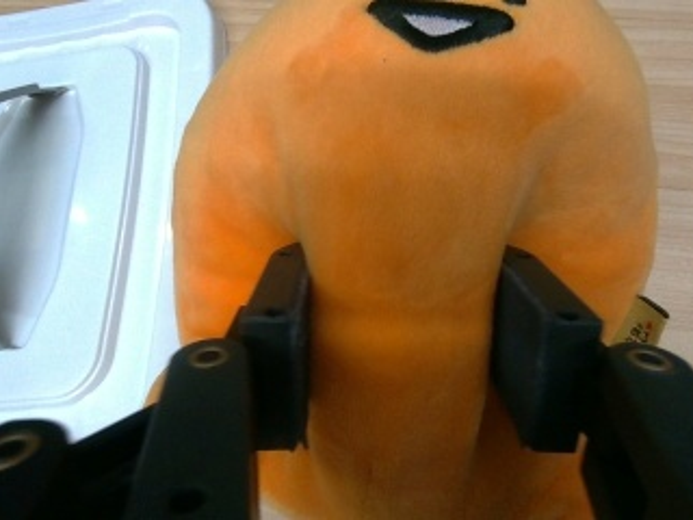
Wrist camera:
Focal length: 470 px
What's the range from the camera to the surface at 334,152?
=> 8.5 cm, roughly.
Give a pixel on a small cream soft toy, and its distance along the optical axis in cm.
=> I'd need a view that shows the small cream soft toy, and this one doesn't.
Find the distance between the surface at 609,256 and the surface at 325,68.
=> That's roughly 6.8 cm.
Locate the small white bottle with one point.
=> I can't spot any small white bottle.
